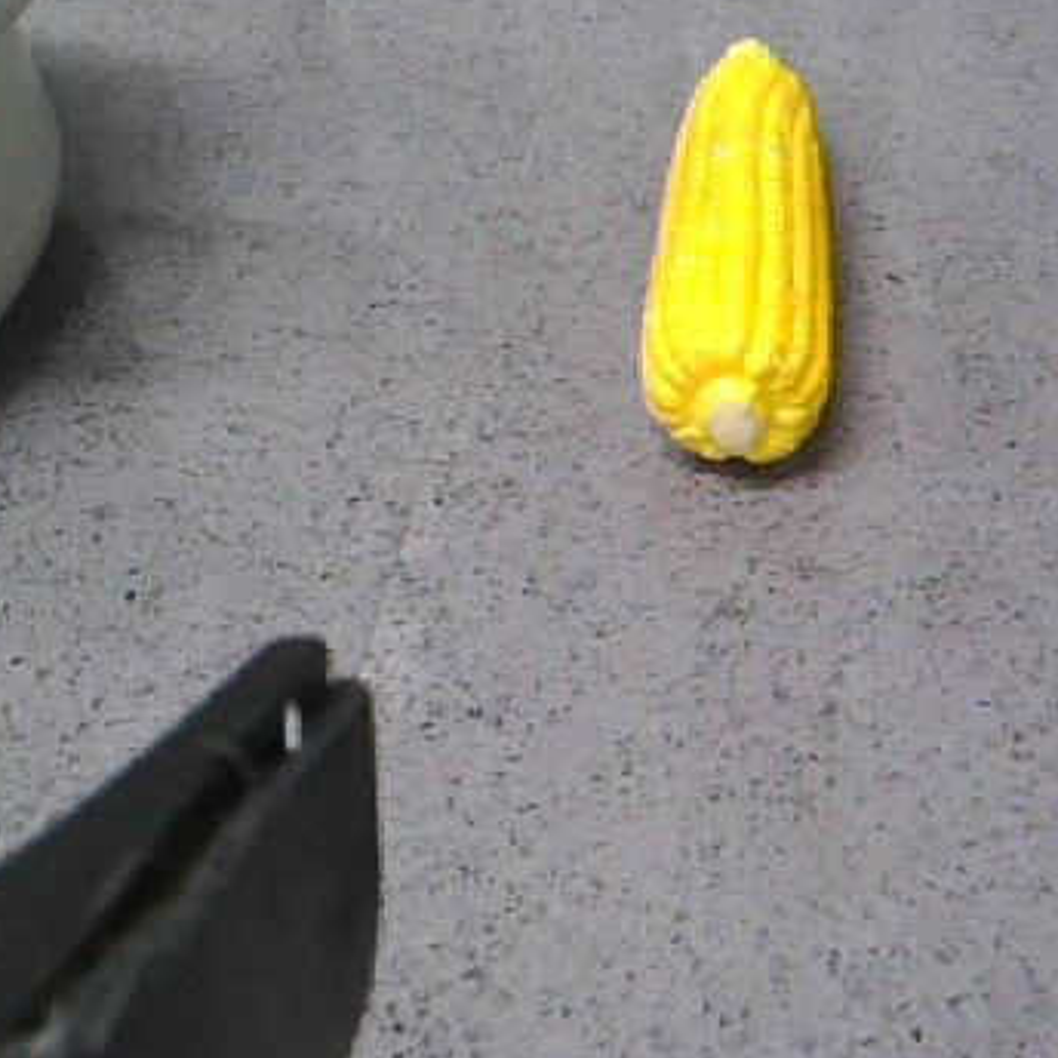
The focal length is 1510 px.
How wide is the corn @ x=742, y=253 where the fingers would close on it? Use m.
0.05 metres
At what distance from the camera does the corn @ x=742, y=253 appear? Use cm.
39 centimetres
